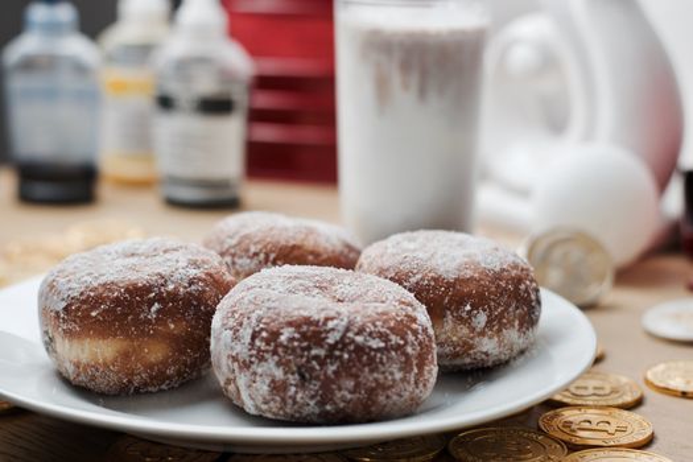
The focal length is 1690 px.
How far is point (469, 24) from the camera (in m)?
0.822
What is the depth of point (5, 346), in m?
0.628
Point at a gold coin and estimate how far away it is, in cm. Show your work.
Pixel: (597, 427)
Endpoints: (539, 421), (652, 432)
Size in the image = √((652 - 539)² + (432 - 421)²) = 114 px
Actual size ≈ 4.2 cm
Depth = focal length · actual size / size in the image = 1690 · 4.2 / 114 = 62.3 cm
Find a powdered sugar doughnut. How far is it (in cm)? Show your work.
Pixel: (322, 346)
Endpoints: (211, 335), (433, 357)
Size in the image = √((433 - 211)² + (357 - 335)²) = 223 px
Actual size ≈ 7.5 cm
Depth = focal length · actual size / size in the image = 1690 · 7.5 / 223 = 56.8 cm
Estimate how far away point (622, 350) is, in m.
0.727
